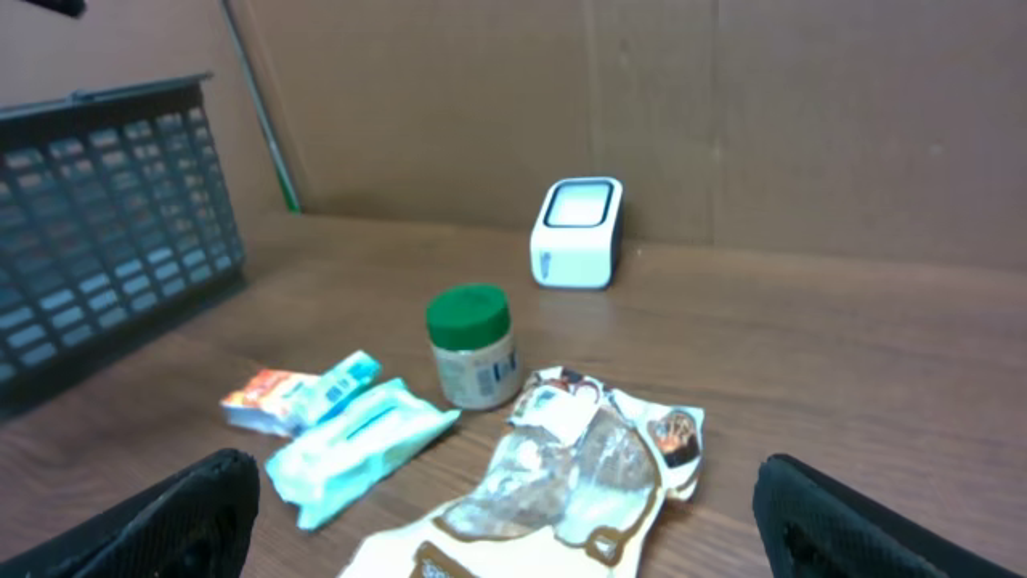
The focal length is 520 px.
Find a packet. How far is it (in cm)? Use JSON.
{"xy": [326, 468], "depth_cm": 35.9}
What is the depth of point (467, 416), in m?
0.417
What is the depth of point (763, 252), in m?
0.584
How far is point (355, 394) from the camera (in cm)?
41.3
